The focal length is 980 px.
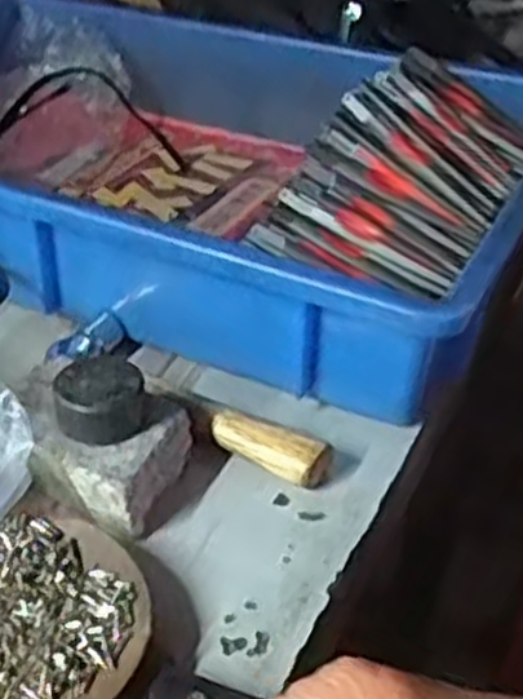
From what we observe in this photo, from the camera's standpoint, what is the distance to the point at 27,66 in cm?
74.0

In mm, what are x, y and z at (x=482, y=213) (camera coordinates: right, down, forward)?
(118, -71, 545)

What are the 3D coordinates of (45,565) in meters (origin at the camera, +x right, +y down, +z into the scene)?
(-0.083, 0.083, 0.364)

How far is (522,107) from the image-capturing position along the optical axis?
2.116 ft

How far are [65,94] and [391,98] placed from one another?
0.913 ft

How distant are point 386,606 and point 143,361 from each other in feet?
2.46

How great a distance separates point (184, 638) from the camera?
0.35 metres

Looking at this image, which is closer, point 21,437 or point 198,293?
point 21,437

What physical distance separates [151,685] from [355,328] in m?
0.19

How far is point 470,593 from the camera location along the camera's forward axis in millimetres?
1188

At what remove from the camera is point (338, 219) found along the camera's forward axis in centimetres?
52.4

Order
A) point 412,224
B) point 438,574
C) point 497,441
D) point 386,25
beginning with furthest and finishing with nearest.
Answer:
point 497,441
point 438,574
point 386,25
point 412,224

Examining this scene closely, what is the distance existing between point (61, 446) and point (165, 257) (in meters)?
0.11

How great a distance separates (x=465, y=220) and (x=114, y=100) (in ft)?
0.99

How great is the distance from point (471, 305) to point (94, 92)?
40.7cm

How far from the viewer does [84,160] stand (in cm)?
68.4

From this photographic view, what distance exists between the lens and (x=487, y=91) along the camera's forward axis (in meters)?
0.65

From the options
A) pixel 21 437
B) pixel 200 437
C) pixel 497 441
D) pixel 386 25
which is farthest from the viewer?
pixel 497 441

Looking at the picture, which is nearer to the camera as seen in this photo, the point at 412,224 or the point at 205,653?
the point at 205,653

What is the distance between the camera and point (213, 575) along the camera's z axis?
389mm

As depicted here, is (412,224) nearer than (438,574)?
Yes

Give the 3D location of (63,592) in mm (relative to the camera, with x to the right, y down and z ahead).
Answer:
(-74, 91, 355)

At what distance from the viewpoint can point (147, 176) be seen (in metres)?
0.68
